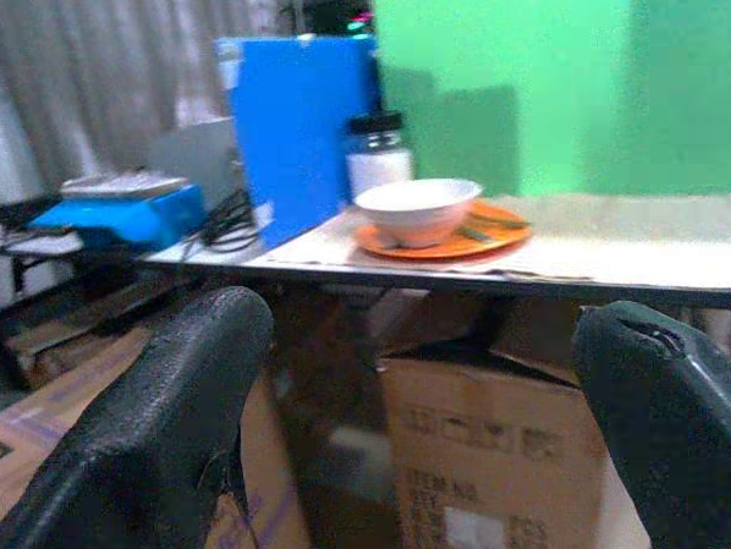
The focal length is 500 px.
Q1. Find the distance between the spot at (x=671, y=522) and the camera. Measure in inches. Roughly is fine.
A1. 3 inches.

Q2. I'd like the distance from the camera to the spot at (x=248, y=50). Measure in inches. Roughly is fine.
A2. 25 inches.

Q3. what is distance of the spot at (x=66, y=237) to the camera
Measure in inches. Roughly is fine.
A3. 34 inches.

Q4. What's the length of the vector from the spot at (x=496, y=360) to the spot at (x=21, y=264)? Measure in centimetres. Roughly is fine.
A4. 103 centimetres.

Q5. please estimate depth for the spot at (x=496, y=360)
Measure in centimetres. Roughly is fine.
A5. 69 centimetres.

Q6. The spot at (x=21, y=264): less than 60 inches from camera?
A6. Yes.

